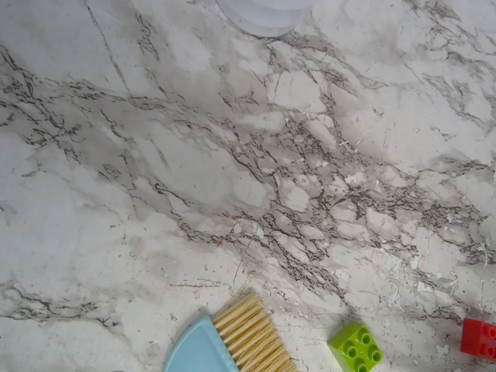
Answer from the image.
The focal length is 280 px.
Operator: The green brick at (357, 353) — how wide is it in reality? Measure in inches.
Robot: 1.4
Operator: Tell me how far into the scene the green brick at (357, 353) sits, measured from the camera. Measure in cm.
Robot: 22.8
